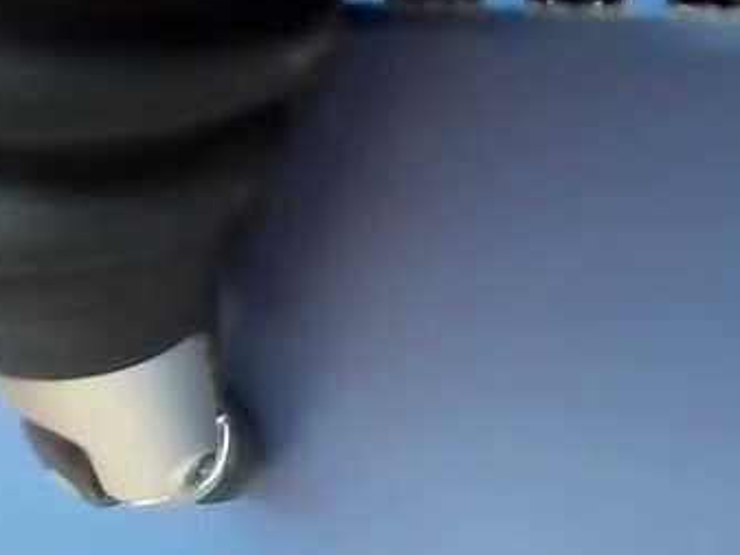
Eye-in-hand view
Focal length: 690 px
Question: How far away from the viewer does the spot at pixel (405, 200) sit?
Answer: 79 mm.

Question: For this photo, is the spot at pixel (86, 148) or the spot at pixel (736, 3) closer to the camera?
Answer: The spot at pixel (86, 148).

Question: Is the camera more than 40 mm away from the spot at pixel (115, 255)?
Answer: Yes.

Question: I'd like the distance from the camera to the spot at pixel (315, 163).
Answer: 83 mm.

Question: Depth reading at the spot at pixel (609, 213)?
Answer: 69 mm.

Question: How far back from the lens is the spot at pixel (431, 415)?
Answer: 84 mm.

